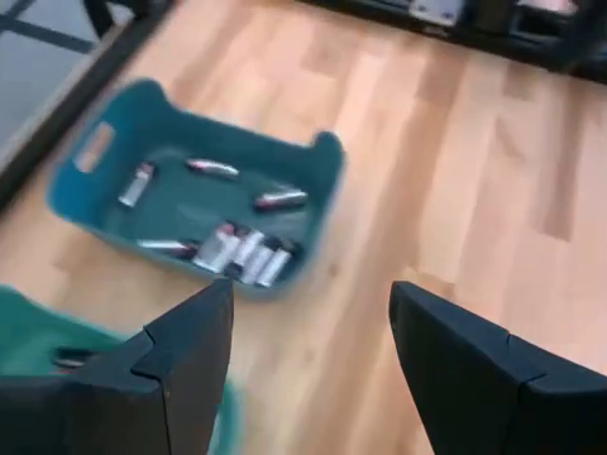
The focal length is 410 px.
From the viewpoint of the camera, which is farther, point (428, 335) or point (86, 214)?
point (86, 214)

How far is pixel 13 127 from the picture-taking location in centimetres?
134.0

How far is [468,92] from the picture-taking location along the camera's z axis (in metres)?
0.453

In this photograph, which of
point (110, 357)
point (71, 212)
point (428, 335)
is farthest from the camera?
point (71, 212)

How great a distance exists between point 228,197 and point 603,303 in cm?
33.4

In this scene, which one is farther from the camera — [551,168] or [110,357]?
[551,168]

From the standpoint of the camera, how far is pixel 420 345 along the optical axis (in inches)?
3.52

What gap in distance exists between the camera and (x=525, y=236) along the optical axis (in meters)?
0.379

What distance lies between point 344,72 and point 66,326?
370 mm

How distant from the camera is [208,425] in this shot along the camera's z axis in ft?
0.268

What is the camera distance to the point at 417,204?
389mm

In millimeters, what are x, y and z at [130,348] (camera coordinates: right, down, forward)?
(-29, 20, 67)

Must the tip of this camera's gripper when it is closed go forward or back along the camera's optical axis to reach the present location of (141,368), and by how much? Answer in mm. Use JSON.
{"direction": "back", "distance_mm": 49}

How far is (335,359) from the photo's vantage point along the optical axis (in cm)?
32.2

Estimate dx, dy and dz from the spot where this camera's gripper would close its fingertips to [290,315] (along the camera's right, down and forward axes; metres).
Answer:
(-0.015, 0.052, 0.225)

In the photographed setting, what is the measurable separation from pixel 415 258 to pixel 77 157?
0.957 feet

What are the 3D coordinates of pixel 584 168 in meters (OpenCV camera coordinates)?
(0.274, -0.057, 0.416)

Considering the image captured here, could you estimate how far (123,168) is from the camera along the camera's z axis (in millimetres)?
362

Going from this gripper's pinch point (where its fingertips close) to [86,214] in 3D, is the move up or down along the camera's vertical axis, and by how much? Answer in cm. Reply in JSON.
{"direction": "up", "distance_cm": 3.1}

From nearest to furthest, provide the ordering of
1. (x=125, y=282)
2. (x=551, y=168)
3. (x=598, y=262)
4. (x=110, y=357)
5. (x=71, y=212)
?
(x=110, y=357)
(x=71, y=212)
(x=125, y=282)
(x=598, y=262)
(x=551, y=168)

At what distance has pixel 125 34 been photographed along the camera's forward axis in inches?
17.69

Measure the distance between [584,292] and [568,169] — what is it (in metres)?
0.126

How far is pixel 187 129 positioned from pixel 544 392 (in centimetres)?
36.6

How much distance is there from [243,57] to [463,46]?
254 millimetres

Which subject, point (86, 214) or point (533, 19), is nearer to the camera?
point (86, 214)

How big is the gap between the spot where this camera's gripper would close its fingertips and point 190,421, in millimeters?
48

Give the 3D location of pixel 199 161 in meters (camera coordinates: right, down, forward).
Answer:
(-0.099, -0.062, 0.382)
